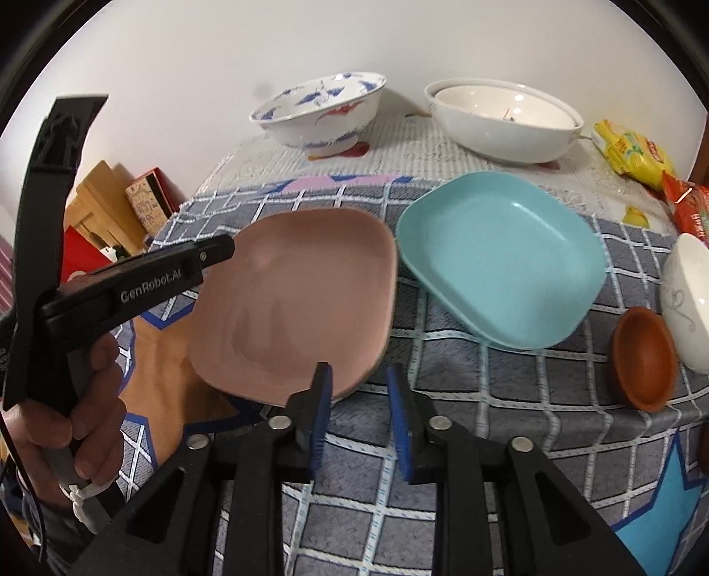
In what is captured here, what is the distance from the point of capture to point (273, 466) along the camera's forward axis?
6.0 centimetres

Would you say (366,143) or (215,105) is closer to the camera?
(366,143)

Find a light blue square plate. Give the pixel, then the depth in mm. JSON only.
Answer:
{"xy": [501, 257], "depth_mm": 181}

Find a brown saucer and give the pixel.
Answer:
(643, 355)

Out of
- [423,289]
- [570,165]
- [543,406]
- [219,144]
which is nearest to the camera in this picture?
[543,406]

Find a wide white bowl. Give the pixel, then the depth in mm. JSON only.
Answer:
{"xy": [501, 120], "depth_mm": 180}

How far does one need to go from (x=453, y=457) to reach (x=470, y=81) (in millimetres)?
433

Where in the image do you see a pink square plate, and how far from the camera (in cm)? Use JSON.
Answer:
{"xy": [301, 306], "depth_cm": 18.6}

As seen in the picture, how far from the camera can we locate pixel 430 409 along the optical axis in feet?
0.279

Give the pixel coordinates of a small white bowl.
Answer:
(687, 301)

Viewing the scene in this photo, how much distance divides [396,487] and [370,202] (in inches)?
8.50

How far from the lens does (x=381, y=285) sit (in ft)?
0.545

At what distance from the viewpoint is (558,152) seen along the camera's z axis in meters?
0.194

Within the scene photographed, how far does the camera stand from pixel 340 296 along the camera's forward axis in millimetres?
181

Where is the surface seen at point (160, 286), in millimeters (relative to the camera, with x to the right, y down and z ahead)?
(-81, -6, 89)

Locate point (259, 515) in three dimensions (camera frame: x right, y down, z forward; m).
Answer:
(-0.022, 0.046, 0.042)

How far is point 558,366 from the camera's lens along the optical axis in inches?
5.38

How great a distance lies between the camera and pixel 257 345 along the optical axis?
0.177 m

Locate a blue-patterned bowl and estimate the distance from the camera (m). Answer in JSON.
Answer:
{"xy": [319, 115], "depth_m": 0.233}

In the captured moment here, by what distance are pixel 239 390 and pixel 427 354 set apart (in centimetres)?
11.3

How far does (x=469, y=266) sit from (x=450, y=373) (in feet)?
0.261

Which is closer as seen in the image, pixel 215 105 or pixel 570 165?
pixel 570 165

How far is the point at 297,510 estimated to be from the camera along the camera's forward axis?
0.119 meters
